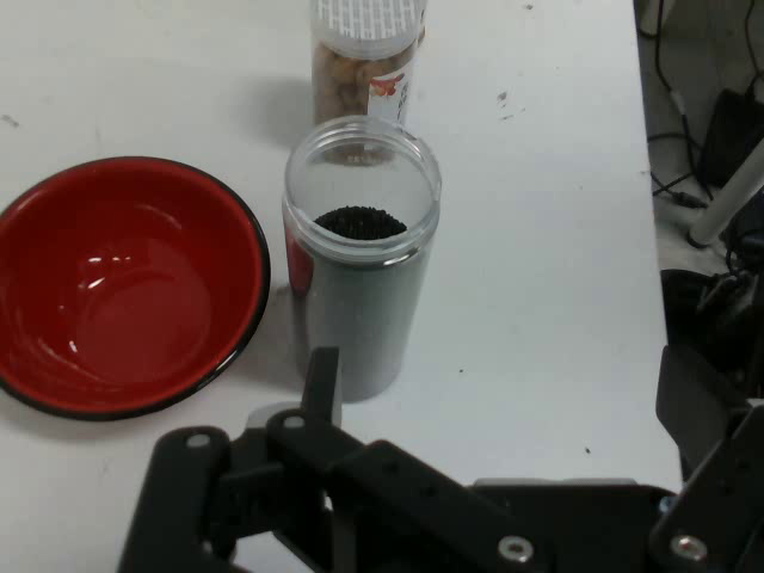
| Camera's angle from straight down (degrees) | 28 |
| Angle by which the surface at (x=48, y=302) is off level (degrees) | 56 |
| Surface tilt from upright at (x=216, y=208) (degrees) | 28 |
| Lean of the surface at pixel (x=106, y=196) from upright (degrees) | 25 |
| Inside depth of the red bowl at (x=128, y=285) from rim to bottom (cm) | 5.6 |
